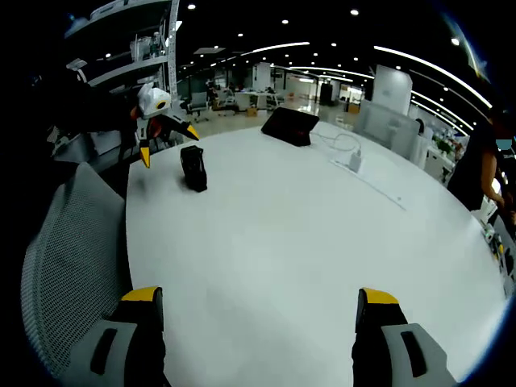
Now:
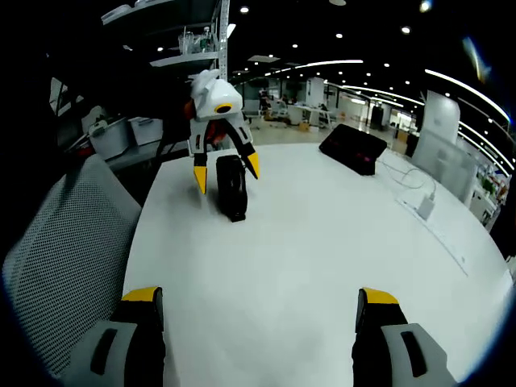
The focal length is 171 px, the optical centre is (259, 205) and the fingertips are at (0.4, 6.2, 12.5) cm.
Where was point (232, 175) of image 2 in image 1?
[191, 159]
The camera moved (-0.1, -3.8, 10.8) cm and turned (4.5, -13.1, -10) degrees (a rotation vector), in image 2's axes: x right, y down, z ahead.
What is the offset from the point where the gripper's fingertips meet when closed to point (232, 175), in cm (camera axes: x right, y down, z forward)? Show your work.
In image 1: (191, 159)
Lens distortion: too large to triangulate
Estimated depth: about 26.4 cm
Right of the camera: about -4.3 cm
Down from the camera: about -4.8 cm
Offset = (right, down, depth) - fingertips = (-4.3, -4.8, 26.4) - (0.4, 6.2, 12.5) = (-4.7, -11.0, 13.9) cm
Is that point where the fingertips would close? no
